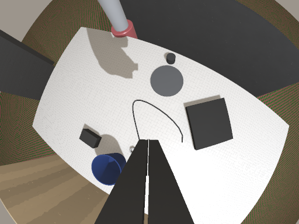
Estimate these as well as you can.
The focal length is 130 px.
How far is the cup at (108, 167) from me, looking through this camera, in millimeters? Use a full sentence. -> In camera coordinates, the cup at (108, 167) has a depth of 366 millimeters.
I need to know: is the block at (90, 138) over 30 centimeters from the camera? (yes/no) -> Yes.
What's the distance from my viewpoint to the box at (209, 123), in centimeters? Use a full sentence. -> From the lens, the box at (209, 123) is about 34.0 centimeters away.
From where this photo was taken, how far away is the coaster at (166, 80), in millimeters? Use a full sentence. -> The estimated depth of the coaster at (166, 80) from the camera is 387 millimeters.
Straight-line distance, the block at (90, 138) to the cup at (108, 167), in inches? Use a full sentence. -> Between the block at (90, 138) and the cup at (108, 167), the distance is 4.3 inches.
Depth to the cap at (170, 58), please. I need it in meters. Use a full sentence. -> The distance from the camera to the cap at (170, 58) is 0.368 meters.
